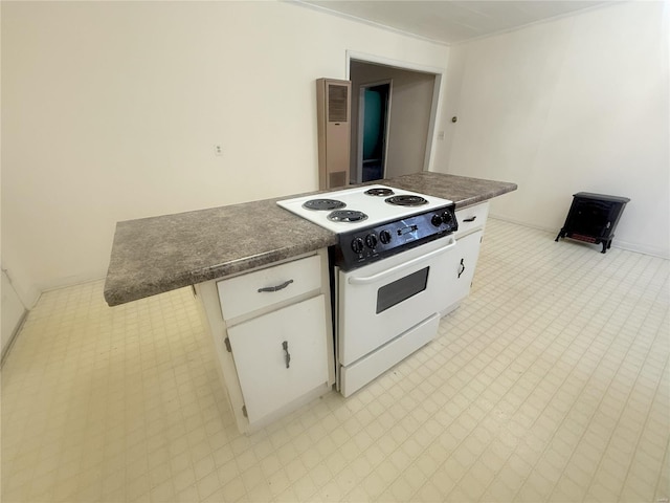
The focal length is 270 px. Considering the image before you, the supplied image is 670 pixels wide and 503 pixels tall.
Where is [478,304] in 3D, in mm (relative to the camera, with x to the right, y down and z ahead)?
(1120, 411, 2102)

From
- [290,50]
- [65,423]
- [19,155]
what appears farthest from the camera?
[290,50]

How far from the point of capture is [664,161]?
257 cm

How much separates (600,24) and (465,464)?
402 cm

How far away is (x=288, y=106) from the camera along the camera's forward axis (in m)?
2.82

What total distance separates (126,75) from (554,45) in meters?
4.18

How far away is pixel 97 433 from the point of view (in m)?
1.24

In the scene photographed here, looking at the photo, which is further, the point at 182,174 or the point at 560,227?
the point at 560,227

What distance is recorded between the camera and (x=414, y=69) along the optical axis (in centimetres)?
365

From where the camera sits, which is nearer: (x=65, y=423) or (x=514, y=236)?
(x=65, y=423)

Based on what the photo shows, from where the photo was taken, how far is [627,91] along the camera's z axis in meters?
2.63

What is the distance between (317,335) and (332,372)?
0.97 feet

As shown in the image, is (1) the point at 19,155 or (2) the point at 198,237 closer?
(2) the point at 198,237

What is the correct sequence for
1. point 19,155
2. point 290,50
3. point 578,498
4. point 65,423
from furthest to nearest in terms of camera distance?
point 290,50 → point 19,155 → point 65,423 → point 578,498

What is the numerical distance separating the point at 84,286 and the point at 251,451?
7.48 ft

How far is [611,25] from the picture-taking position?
259 centimetres

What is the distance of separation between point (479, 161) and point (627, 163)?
150cm

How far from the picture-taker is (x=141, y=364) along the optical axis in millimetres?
1596

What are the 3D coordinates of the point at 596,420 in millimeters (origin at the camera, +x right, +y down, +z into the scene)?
(1222, 791, 1264)

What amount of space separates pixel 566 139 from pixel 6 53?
494cm

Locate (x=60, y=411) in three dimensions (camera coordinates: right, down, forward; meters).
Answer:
(-1.36, 0.79, 1.33)

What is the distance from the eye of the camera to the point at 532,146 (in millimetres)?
3346

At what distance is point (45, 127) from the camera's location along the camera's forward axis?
193 centimetres
